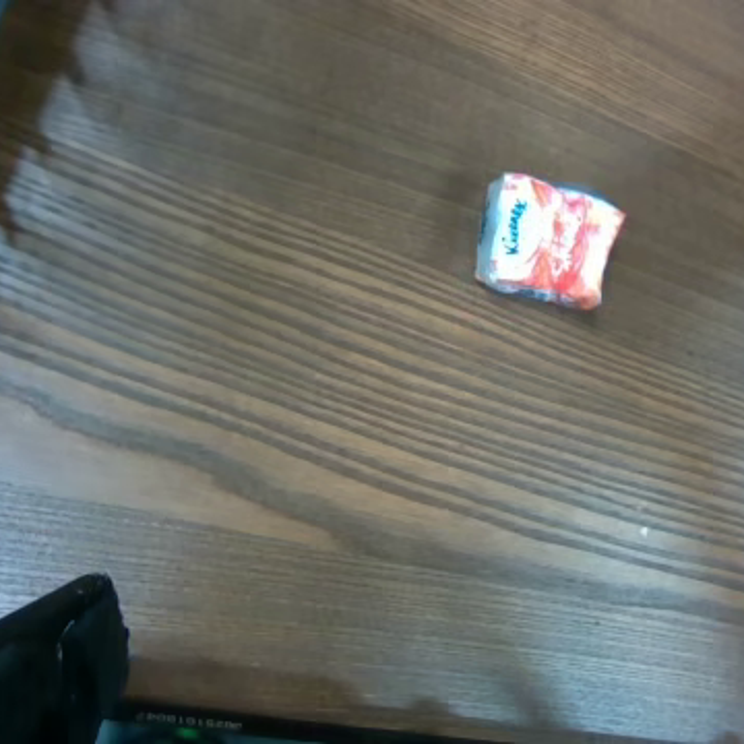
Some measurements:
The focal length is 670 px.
(1) would the package located at (x=552, y=226) be more than 200 mm across
Reply YES or NO.
Solution: NO
(2) Estimate the distance between the camera and the package located at (x=552, y=226).
Solution: 334 mm
